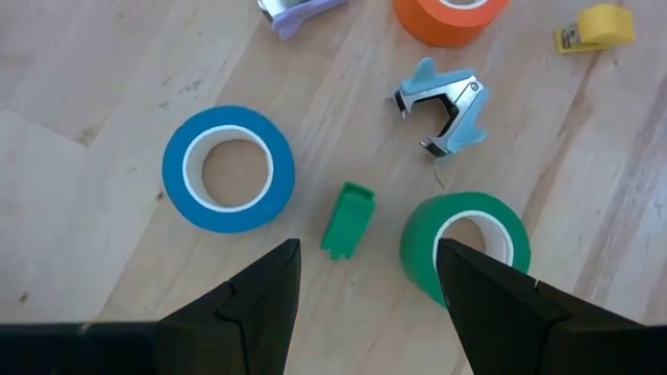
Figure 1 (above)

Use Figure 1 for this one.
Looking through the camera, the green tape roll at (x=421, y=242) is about 17.0 cm away.
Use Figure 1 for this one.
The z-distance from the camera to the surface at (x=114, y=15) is 18.4 cm.
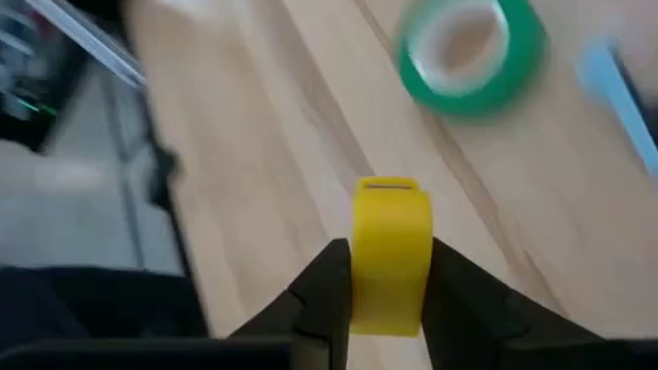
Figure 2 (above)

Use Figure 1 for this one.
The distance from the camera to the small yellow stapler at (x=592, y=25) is 19.0 cm.
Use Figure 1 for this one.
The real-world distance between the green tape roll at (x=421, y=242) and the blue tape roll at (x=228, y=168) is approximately 11.0 cm.
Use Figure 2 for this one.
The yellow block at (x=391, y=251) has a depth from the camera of 8.8 cm.
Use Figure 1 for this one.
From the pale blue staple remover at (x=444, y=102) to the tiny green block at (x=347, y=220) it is 8.5 cm.
